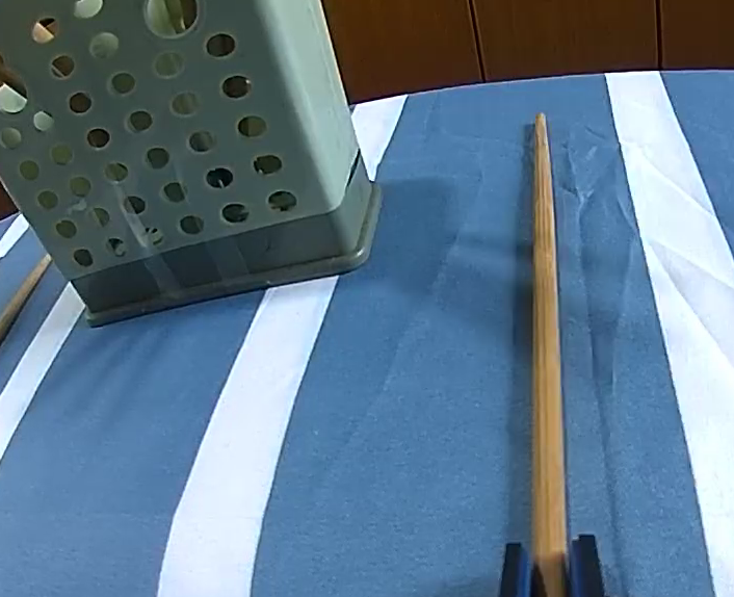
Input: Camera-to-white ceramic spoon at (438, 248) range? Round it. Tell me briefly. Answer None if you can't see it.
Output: None
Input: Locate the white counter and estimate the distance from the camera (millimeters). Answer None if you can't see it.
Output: None
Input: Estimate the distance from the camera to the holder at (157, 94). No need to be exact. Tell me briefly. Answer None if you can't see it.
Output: Somewhere near 185mm.
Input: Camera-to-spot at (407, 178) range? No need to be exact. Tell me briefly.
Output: Maybe 261mm.
